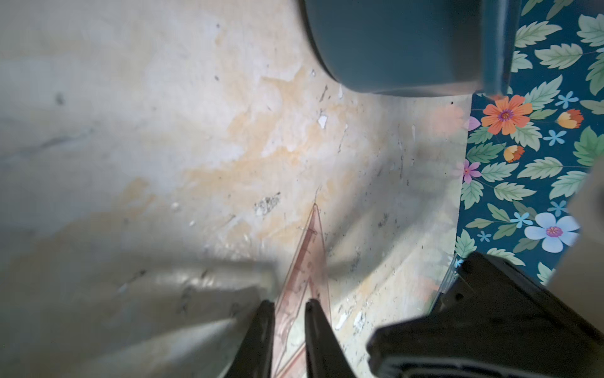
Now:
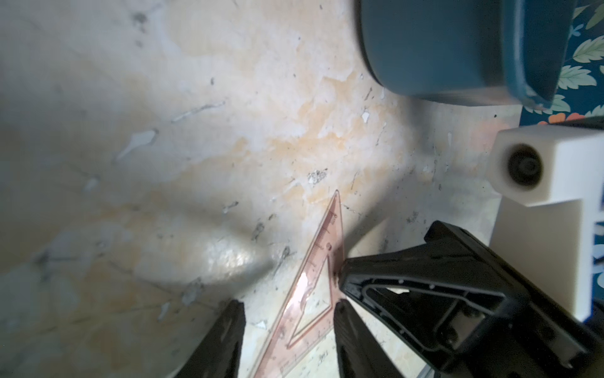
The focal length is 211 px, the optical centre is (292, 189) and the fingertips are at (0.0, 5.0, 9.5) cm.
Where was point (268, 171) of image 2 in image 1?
[192, 215]
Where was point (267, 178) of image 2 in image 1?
[191, 225]
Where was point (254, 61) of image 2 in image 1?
[142, 62]
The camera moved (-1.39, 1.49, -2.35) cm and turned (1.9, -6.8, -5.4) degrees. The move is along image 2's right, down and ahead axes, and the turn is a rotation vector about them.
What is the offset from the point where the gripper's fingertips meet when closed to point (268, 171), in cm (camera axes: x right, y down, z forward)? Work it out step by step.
In image 1: (192, 215)
Lens distortion: small
With the camera's turn undone = (192, 215) rotated by (-1.9, 6.8, 5.4) degrees = (219, 213)
Shift in x = 219 - 268 = -49 px
Pixels from centre = 219 - 292 = -73 px
Depth = (focal length * move right - pixels from centre * move ahead) / shift = (211 * (-1.39) - (-73) * (-2.35)) / (-49) = (-293.29 - 171.55) / (-49) = -464.84 / (-49) = 9.5 cm
Right of the camera = (x - centre x) * depth / focal length = (268 - 292) * 9.5 / 211 = -1.1 cm
Down from the camera = (y - centre y) * depth / focal length = (171 - 189) * 9.5 / 211 = -0.8 cm
Offset = (right, down, depth) - fingertips = (-1.1, -0.8, 9.5) - (0.0, 5.0, 9.5) = (-1.1, -5.8, 0.0) cm
Between the fingers? no
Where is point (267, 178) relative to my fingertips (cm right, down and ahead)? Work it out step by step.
In image 1: (191, 225)
Lens distortion: small
With the camera's turn undone = (191, 225) rotated by (-1.9, 6.8, 5.4) degrees = (217, 222)
Shift in x = 217 - 267 = -50 px
Pixels from centre = 217 - 292 = -75 px
Depth = (focal length * move right - pixels from centre * move ahead) / shift = (211 * (-1.39) - (-75) * (-2.35)) / (-50) = (-293.29 - 176.25) / (-50) = -469.54 / (-50) = 9.4 cm
Right of the camera = (x - centre x) * depth / focal length = (267 - 292) * 9.4 / 211 = -1.1 cm
Down from the camera = (y - centre y) * depth / focal length = (178 - 189) * 9.4 / 211 = -0.5 cm
Offset = (right, down, depth) - fingertips = (-1.1, -0.5, 9.4) - (0.0, 5.0, 9.5) = (-1.1, -5.5, -0.1) cm
Between the fingers? no
